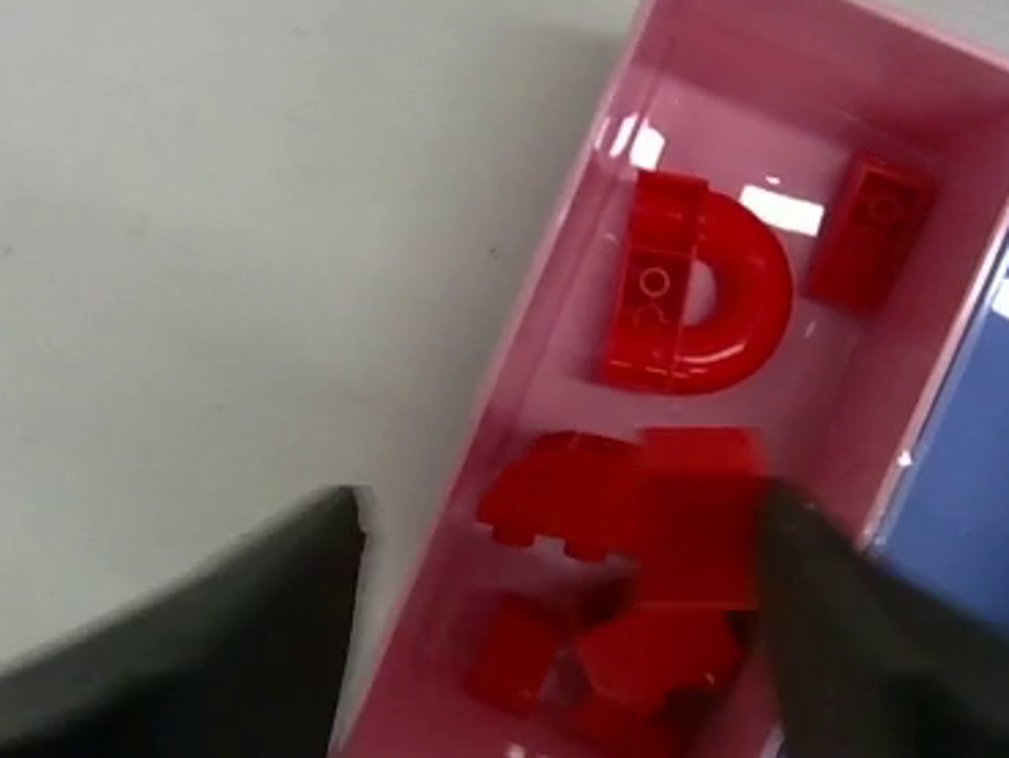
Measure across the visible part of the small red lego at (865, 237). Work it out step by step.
True size ~ 3.3 cm
Endpoints: (838, 303), (897, 165)
Size in pixels = sqrt((897 - 838)**2 + (303 - 165)**2) = 150 px
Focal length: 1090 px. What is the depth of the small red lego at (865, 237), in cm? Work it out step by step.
Distance from the camera = focal length * true size / size in pixels = 1090 * 3.3 / 150 = 24.0 cm
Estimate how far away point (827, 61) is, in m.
0.214
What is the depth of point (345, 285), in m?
0.262
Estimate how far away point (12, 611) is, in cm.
26.8
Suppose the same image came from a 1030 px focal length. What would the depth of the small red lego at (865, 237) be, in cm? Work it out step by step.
Distance from the camera = focal length * true size / size in pixels = 1030 * 3.3 / 150 = 22.7 cm
